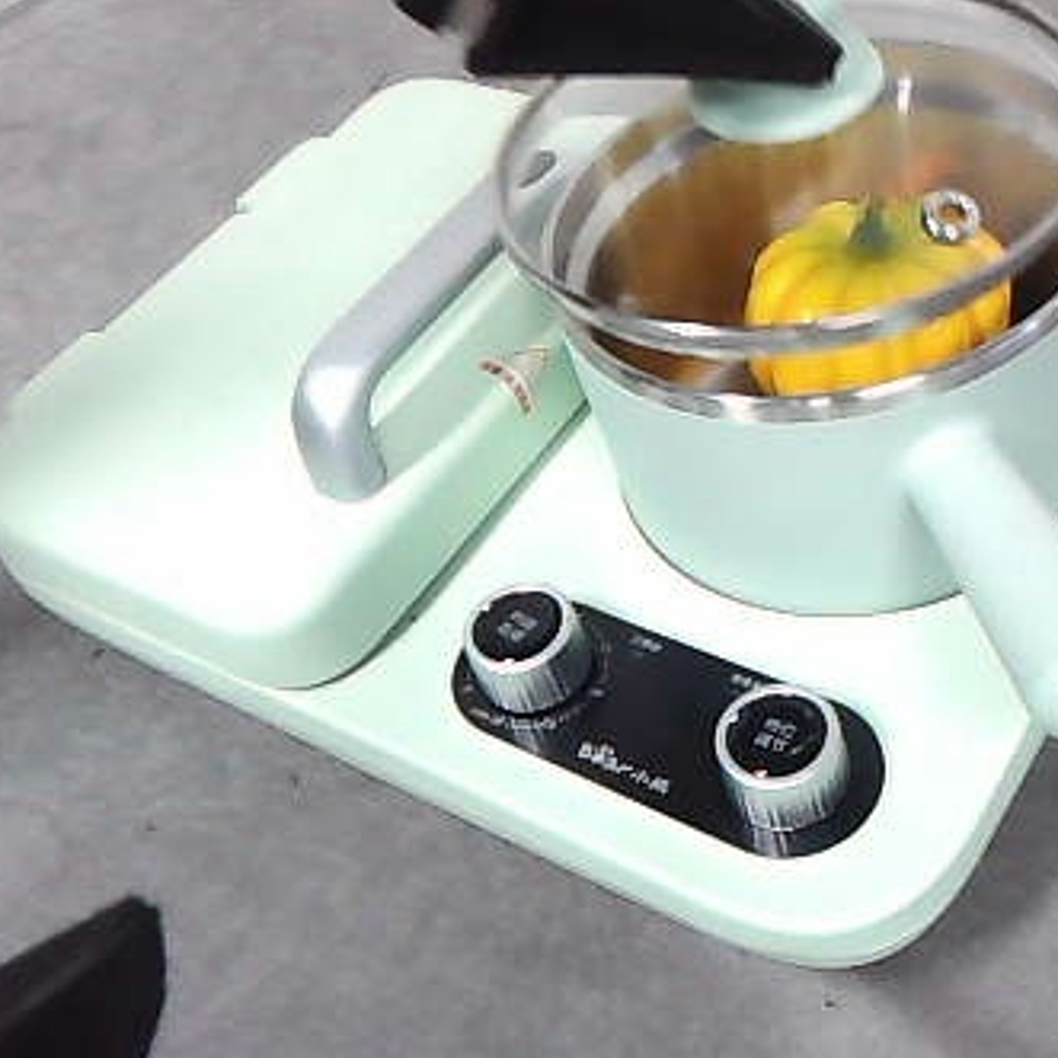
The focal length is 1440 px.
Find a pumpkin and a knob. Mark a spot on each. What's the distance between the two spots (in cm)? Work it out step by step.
Pumpkin: pixel (871, 250), depth ≈ 39.9 cm
Knob: pixel (778, 736), depth ≈ 37.0 cm
Gap across the image ≈ 13.5 cm
Depth gap = 39.9 − 37.0 = 2.9 cm
Distance = √(gap across the image² + depth gap²) = √(13.5² + 2.9²) = 13.8 cm
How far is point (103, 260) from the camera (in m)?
0.701
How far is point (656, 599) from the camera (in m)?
0.428
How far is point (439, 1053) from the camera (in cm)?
41.0
